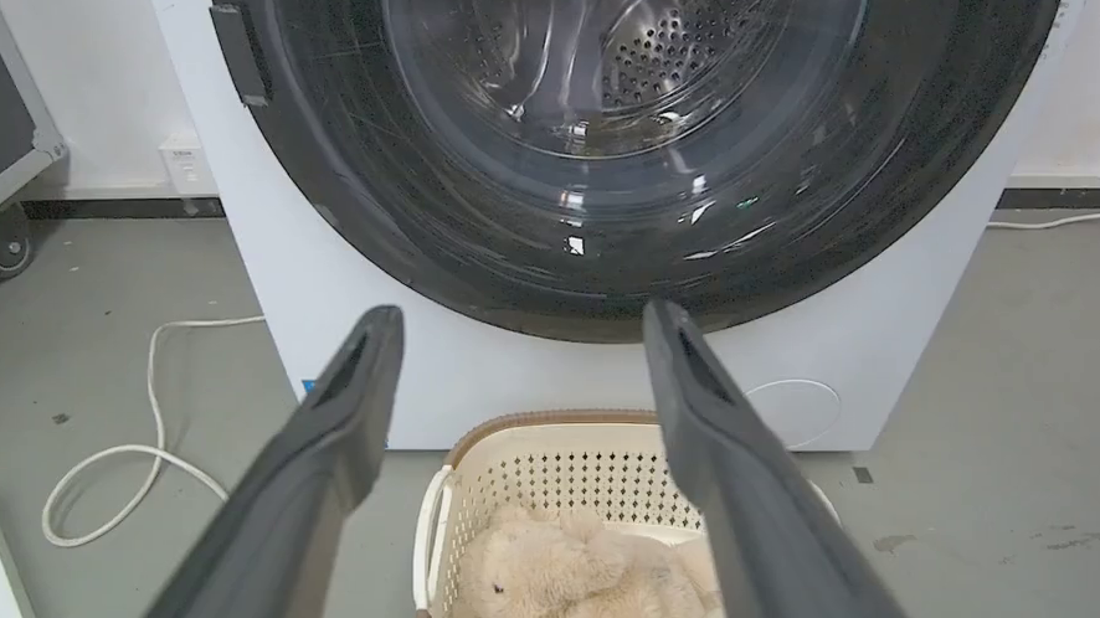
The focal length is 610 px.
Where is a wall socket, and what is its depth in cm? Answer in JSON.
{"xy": [188, 168], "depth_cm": 106.7}
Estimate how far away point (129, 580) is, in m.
0.595
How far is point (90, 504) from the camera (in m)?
0.666
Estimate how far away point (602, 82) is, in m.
0.456
